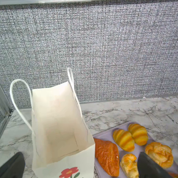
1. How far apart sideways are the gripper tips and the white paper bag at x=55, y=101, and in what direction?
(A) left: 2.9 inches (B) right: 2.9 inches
A
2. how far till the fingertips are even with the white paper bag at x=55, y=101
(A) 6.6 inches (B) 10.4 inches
B
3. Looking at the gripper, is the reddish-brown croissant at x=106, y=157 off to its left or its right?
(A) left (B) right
B
